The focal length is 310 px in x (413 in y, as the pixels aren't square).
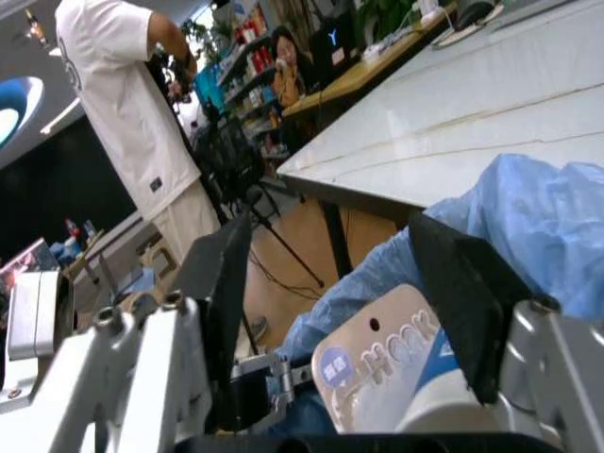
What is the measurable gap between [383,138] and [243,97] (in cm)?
329.4

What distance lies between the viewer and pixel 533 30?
0.580 metres

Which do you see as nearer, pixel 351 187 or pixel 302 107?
pixel 351 187

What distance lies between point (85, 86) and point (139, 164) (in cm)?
26.6

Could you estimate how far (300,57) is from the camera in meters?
2.279

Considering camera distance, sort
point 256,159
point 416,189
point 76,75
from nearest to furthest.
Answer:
1. point 416,189
2. point 76,75
3. point 256,159

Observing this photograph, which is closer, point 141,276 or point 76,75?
point 76,75

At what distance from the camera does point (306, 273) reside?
6.852 ft

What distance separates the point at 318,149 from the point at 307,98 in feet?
4.358

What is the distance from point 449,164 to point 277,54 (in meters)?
2.105

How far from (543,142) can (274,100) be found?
2.833m

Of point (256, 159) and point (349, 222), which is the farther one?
point (256, 159)

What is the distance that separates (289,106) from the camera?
2.254 metres

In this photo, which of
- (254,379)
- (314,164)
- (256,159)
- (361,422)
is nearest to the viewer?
(361,422)

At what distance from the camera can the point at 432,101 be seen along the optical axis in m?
0.606

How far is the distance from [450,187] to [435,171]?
5.0cm

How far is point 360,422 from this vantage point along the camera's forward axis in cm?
19.4

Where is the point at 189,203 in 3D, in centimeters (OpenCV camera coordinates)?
(-46.5, -7.4, 128.2)

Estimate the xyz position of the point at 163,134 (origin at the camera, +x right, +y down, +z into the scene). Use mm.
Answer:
(-536, -273, 1199)

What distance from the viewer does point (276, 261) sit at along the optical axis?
244.8 centimetres

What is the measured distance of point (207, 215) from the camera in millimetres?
1350

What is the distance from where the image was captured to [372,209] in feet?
1.616

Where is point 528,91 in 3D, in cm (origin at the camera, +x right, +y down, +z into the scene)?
(31.7, -14.1, 42.0)
